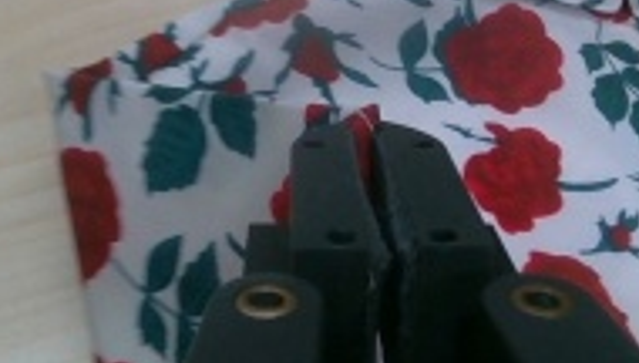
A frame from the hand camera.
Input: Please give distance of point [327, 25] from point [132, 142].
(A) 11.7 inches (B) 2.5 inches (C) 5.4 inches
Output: (B)
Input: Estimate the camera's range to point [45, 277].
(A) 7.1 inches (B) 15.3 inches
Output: (A)
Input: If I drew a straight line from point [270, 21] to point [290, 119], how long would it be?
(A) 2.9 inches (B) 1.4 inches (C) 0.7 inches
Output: (B)
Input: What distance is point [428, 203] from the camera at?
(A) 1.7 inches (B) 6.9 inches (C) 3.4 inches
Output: (C)
